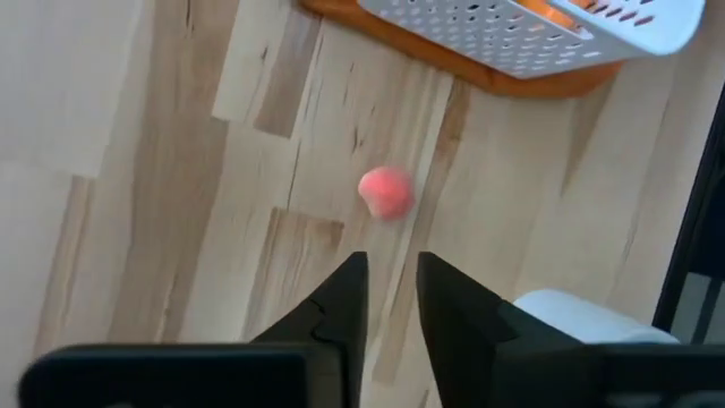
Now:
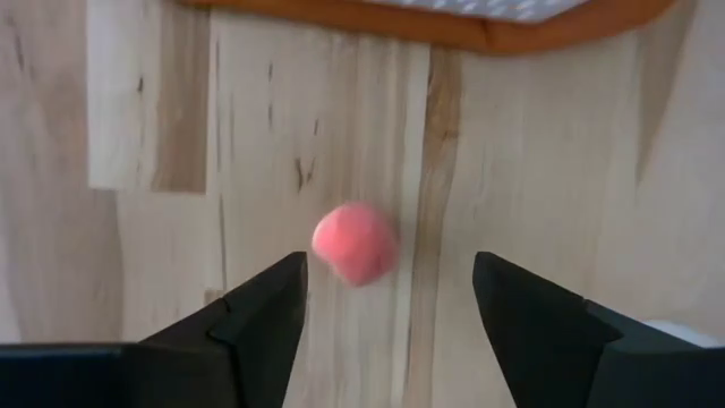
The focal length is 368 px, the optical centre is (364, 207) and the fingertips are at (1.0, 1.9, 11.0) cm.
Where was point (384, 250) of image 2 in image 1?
[403, 200]
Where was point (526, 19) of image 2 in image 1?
[516, 75]
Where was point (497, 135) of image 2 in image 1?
[483, 145]
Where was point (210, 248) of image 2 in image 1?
[284, 177]
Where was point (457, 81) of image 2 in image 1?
[466, 103]
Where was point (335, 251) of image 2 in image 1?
[375, 193]
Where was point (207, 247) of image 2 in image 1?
[282, 176]
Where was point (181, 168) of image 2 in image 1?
[278, 117]
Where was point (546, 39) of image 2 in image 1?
[524, 91]
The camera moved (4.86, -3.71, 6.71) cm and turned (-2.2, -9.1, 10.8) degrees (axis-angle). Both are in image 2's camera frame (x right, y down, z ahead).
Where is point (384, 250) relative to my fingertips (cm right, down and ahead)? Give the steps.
In image 1: (403, 200)
Lens distortion: small
Corrected for the turn = (403, 200) rotated by (2.2, 9.1, -10.8) degrees = (460, 172)
Disparity in y = 172 - 250 = -78 px
Pixels from centre = 172 - 207 = -35 px
Depth = (focal length · move down - pixels from centre · move ahead) / disparity = (368 · (-3.71) - (-35) · 6.71) / (-78) = (-1365.28 - (-234.85)) / (-78) = -1130.43 / (-78) = 14.5 cm
Right of the camera = (x - centre x) · depth / focal length = (384 - 364) · 14.5 / 368 = 0.8 cm
Down from the camera = (y - centre y) · depth / focal length = (250 - 207) · 14.5 / 368 = 1.7 cm
Offset = (right, down, depth) - fingertips = (0.8, 1.7, 14.5) - (1.0, 1.9, 11.0) = (-0.2, -0.2, 3.5) cm
Would closing now pinch that exact spot? no
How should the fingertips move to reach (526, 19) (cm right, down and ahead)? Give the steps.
In image 1: (516, 75)
Lens distortion: small
Corrected for the turn = (516, 75) rotated by (2.2, 9.1, -10.8) degrees = (560, 13)
Disparity in x = 560 - 526 = 34 px
Pixels from centre = 560 - 364 = 196 px
Depth = (focal length · move right - pixels from centre · move ahead) / disparity = (368 · 4.86 - 196 · 6.71) / 34 = (1788.48 - 1315.16) / 34 = 473.32 / 34 = 13.9 cm
Right of the camera = (x - centre x) · depth / focal length = (526 - 364) · 13.9 / 368 = 6.1 cm
Down from the camera = (y - centre y) · depth / focal length = (19 - 207) · 13.9 / 368 = -7.1 cm
Offset = (right, down, depth) - fingertips = (6.1, -7.1, 13.9) - (1.0, 1.9, 11.0) = (5.1, -9.0, 2.9) cm
Would closing now pinch that exact spot? no
